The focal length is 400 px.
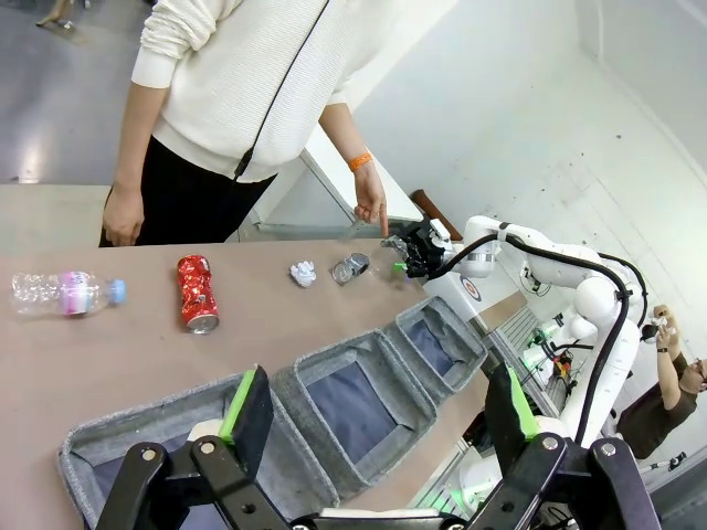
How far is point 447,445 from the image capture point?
81.2 cm

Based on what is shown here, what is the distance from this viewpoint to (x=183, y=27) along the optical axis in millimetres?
479

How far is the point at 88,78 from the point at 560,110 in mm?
3691

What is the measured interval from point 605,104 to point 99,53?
408.5 cm

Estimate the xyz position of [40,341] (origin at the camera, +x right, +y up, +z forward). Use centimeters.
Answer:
(-39.7, -8.8, 38.6)

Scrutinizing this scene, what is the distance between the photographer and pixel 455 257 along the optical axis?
111.1 cm

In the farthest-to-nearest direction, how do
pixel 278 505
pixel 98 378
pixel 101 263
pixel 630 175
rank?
1. pixel 630 175
2. pixel 101 263
3. pixel 278 505
4. pixel 98 378

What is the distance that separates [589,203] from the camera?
2.98 m

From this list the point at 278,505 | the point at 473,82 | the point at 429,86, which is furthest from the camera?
the point at 473,82

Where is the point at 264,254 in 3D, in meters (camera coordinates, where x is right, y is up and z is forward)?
(-0.192, 0.035, 0.824)

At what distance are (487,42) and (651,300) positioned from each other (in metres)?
2.44

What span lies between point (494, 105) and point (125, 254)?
316.1 centimetres

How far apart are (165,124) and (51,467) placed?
1.964 ft

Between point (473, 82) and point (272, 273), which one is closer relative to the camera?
point (272, 273)

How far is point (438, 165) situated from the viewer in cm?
345.3

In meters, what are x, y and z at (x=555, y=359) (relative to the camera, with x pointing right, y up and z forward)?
(1.123, -0.497, 2.037)

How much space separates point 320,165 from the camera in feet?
4.57

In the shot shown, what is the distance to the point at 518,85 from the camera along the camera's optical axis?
2.88 metres

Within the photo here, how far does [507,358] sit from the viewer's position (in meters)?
1.92

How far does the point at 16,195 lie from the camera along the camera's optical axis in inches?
49.86

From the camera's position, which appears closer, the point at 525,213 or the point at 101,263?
the point at 101,263

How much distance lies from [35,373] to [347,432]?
0.49 metres

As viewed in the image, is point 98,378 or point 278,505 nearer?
point 98,378
